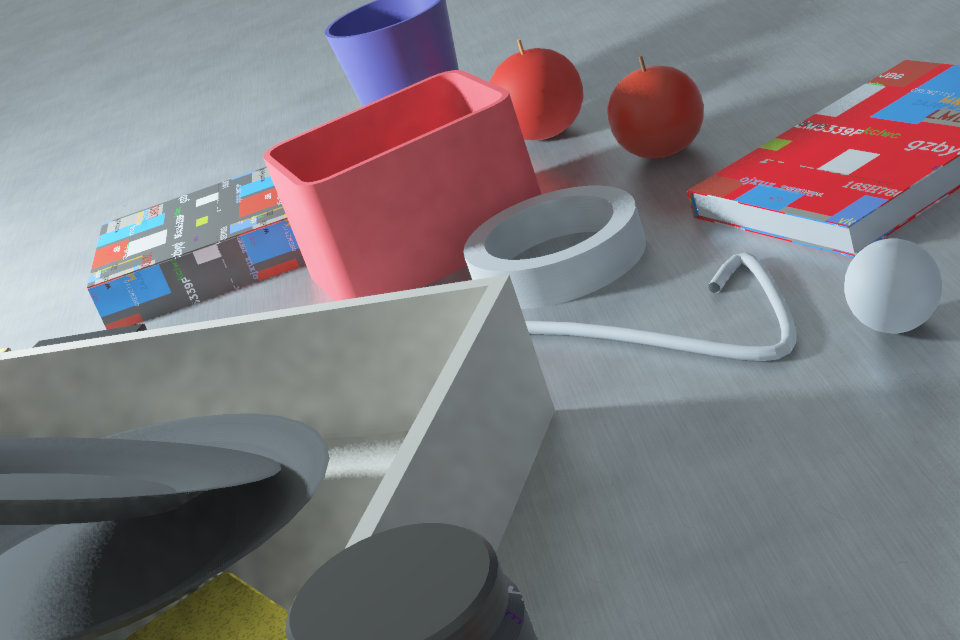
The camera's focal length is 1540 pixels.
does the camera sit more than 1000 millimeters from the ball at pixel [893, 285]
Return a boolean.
false

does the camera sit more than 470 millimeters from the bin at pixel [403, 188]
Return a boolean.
true

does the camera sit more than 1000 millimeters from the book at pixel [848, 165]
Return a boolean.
false

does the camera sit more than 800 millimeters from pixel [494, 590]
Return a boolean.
false

